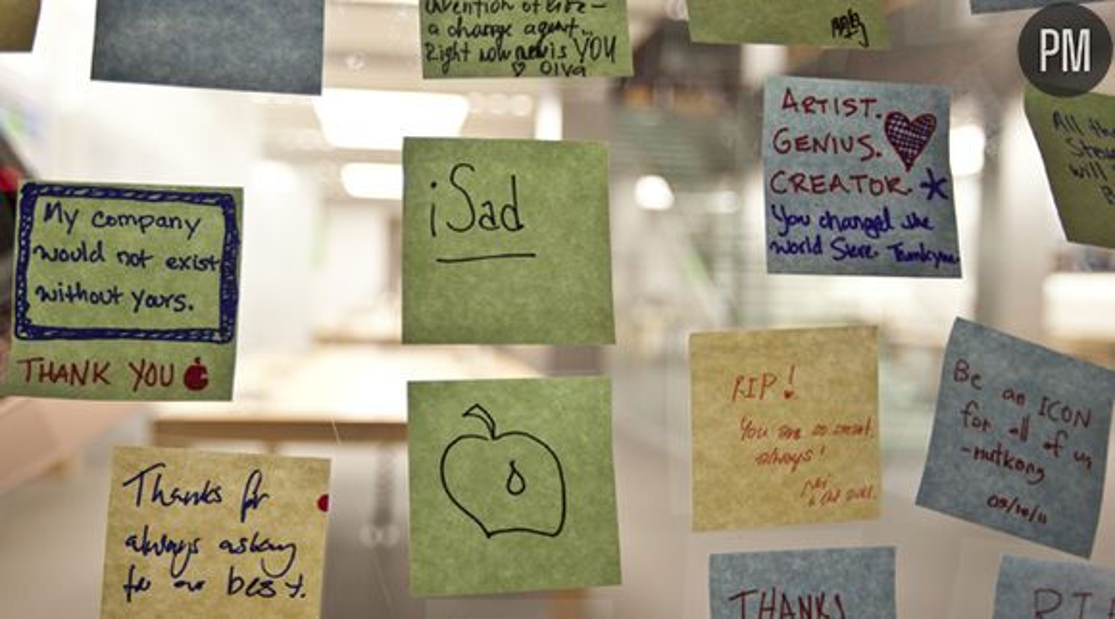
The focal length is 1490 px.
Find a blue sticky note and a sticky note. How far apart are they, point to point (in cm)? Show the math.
Blue sticky note: at (1019, 439), depth ≈ 59.2 cm
Sticky note: at (510, 485), depth ≈ 55.4 cm
Offset across the image ≈ 20.1 cm
Depth offset = 59.2 - 55.4 = 3.8 cm
Straight-line distance = √(offset across the image² + depth offset²) = √(20.1² + 3.8²) = 20.5 cm
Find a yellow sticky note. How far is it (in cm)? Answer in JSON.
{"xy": [785, 427], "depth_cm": 57.6}
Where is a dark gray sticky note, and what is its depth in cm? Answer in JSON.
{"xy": [858, 179], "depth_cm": 58.0}
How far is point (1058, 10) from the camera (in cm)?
60.1
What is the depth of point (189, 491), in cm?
54.0
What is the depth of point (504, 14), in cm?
55.5
